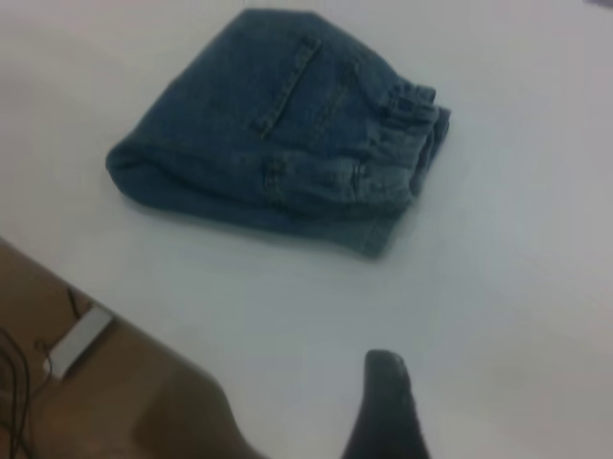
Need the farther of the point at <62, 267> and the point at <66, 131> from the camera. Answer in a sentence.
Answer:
Seen from the camera, of the point at <62, 267> and the point at <66, 131> the further one is the point at <66, 131>.
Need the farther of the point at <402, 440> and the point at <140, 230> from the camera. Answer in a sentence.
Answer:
Seen from the camera, of the point at <402, 440> and the point at <140, 230> the further one is the point at <140, 230>.
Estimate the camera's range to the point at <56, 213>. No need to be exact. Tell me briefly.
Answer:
The depth at the point at <56, 213> is 0.51 meters.
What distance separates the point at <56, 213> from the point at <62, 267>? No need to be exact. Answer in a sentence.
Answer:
The estimated distance from the point at <62, 267> to the point at <56, 213> is 0.06 meters.
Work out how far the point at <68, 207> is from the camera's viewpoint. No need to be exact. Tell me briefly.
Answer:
The depth of the point at <68, 207> is 0.52 meters.
